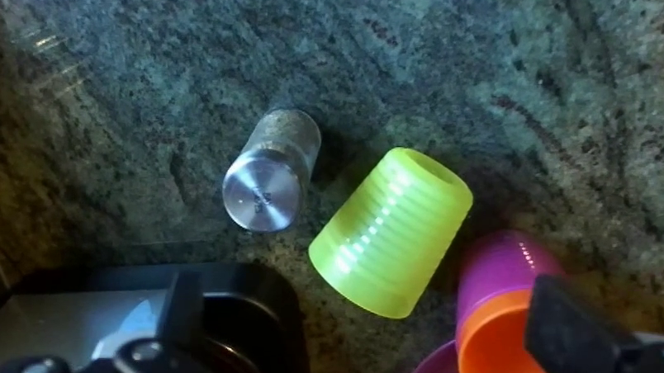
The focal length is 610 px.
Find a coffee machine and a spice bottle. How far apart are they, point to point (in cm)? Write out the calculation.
Coffee machine: at (37, 333), depth ≈ 41.7 cm
Spice bottle: at (277, 163), depth ≈ 31.6 cm
Offset in the image plane ≈ 19.3 cm
Depth offset = 41.7 - 31.6 = 10.1 cm
Total distance = √(offset in the image plane² + depth offset²) = √(19.3² + 10.1²) = 21.8 cm
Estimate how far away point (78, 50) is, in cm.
40.8
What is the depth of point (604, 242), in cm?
39.1
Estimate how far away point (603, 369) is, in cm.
12.5
